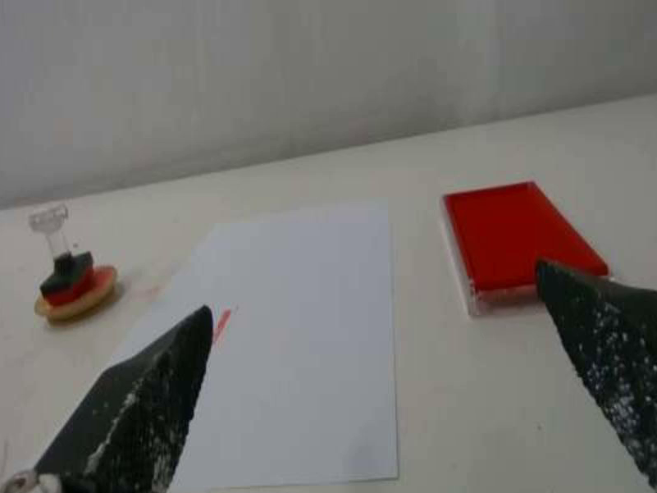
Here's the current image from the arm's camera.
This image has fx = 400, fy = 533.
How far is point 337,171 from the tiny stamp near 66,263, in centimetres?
~30.9 centimeters
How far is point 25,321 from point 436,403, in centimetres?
~36.2 centimeters
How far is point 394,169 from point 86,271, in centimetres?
~34.0 centimeters
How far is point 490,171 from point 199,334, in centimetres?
~40.2 centimeters
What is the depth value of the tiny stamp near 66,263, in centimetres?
~35.0 centimeters
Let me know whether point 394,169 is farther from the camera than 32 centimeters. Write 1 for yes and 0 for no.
1
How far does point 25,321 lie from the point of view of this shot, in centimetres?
~36.7 centimeters
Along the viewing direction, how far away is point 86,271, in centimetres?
~35.4 centimeters
